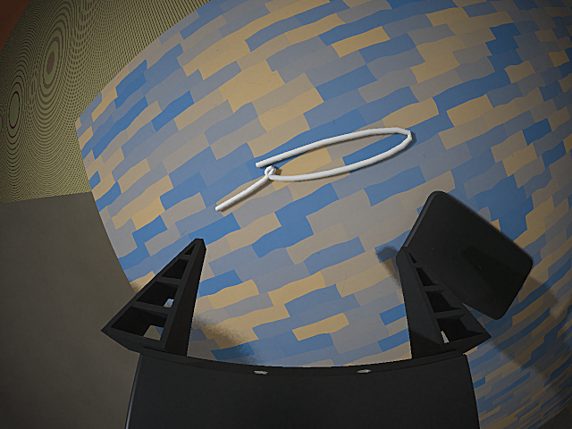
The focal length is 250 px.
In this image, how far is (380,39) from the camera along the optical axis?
0.553ft

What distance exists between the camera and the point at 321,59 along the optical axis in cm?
18.1

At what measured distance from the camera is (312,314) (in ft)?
0.706

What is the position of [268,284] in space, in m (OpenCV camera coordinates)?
(-0.016, 0.064, 0.218)

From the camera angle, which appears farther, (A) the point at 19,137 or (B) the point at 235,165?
(A) the point at 19,137

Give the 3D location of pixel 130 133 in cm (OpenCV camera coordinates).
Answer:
(-17.0, -8.8, 22.3)

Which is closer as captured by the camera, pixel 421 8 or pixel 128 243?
pixel 421 8

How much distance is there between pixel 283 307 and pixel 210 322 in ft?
0.278

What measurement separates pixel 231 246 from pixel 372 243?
0.402 feet

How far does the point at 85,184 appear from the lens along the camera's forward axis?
1.133 meters

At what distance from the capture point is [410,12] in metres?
0.157

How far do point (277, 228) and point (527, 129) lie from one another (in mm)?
270

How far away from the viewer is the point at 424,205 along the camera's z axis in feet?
0.595

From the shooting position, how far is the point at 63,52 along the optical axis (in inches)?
42.02

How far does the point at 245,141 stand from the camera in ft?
0.666

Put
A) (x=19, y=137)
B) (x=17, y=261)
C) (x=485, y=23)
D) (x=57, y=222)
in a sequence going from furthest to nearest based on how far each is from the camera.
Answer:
(x=19, y=137) → (x=57, y=222) → (x=17, y=261) → (x=485, y=23)

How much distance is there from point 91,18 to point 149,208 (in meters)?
2.048
